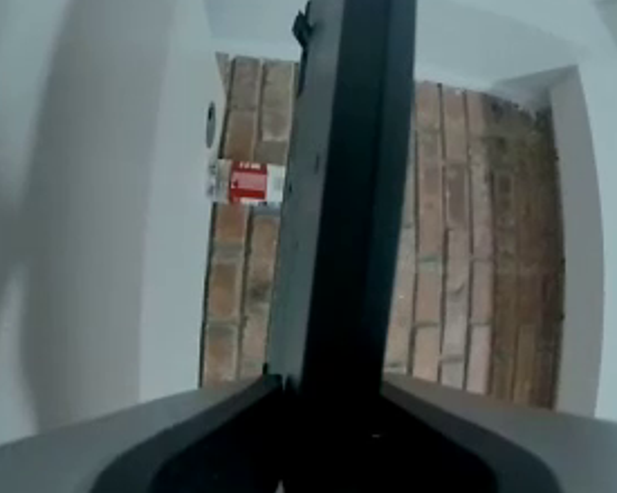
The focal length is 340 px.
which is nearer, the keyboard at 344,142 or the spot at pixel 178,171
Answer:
the keyboard at 344,142
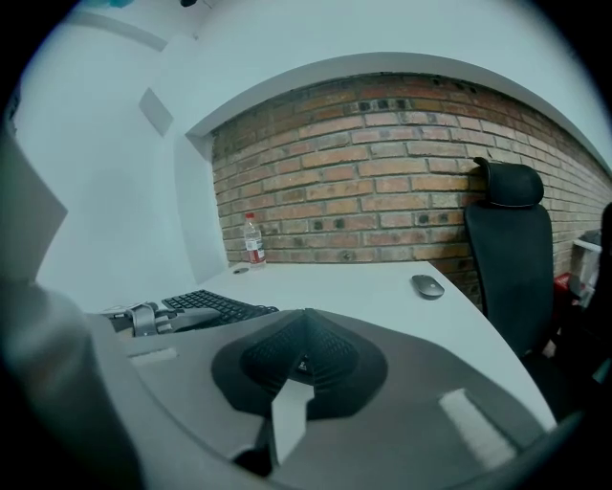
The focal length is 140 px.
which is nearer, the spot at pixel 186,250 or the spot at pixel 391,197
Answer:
the spot at pixel 391,197
